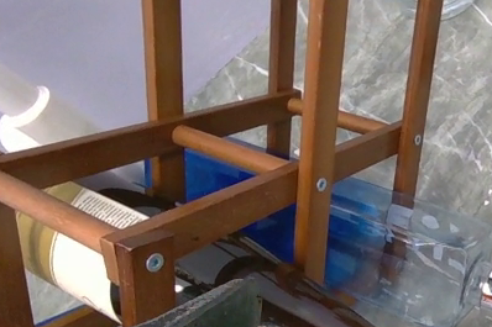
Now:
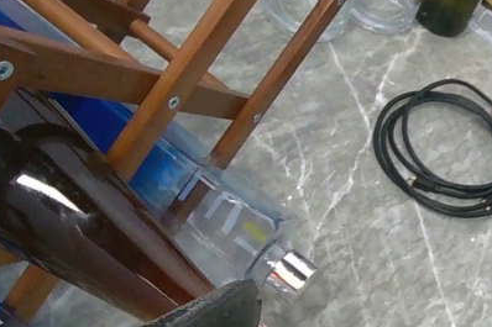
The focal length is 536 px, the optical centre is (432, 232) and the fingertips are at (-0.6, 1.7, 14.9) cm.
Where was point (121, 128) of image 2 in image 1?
[298, 224]
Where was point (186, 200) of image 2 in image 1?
[393, 241]
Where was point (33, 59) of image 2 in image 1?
[173, 238]
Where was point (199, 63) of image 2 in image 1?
[324, 135]
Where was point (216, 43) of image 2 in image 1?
[328, 107]
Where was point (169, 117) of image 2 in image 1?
[325, 197]
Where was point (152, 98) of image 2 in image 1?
[302, 190]
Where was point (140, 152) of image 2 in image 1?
[318, 241]
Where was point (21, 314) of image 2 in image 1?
out of view
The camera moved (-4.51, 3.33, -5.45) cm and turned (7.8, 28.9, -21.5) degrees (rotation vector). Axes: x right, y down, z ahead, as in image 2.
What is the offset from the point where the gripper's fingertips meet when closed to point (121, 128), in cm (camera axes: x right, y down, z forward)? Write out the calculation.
Same point in image 1: (298, 224)
Lens distortion: small
Corrected for the turn = (298, 224) rotated by (-7.8, -28.9, 21.5) degrees = (-56, 180)
Disparity in x = -56 - 121 = -177 px
Pixels from centre = -56 - 432 = -488 px
Depth = (focal length × move right - pixels from centre × move ahead) / disparity = (536 × (-4.51) - (-488) × (-5.45)) / (-177) = (-2417.36 - 2659.6) / (-177) = -5076.96 / (-177) = 28.7 cm
Right of the camera ≈ -16.8 cm
Down from the camera ≈ -5.6 cm
Offset = (right, down, depth) - fingertips = (-16.8, -5.6, 28.7) - (-0.6, 1.7, 14.9) = (-16.2, -7.3, 13.8) cm
Between the fingers? no
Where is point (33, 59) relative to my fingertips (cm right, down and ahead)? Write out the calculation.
Same point in image 1: (173, 238)
Lens distortion: small
Corrected for the turn = (173, 238) rotated by (-7.8, -28.9, 21.5) degrees = (-301, 117)
Disparity in x = -301 - 33 = -334 px
Pixels from centre = -301 - 432 = -733 px
Depth = (focal length × move right - pixels from centre × move ahead) / disparity = (536 × (-4.51) - (-733) × (-5.45)) / (-334) = (-2417.36 - 3994.85) / (-334) = -6412.21 / (-334) = 19.2 cm
Right of the camera ≈ -14.5 cm
Down from the camera ≈ -6.3 cm
Offset = (right, down, depth) - fingertips = (-14.5, -6.3, 19.2) - (-0.6, 1.7, 14.9) = (-13.9, -8.0, 4.3) cm
Between the fingers? no
